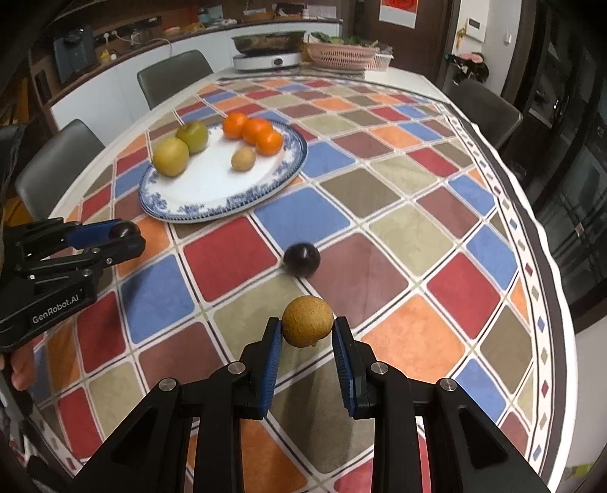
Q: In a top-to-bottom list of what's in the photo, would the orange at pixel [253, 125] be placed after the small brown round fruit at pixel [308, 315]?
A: no
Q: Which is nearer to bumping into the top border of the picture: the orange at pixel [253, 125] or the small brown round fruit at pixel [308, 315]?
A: the orange
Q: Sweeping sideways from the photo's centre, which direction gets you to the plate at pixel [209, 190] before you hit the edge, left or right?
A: left
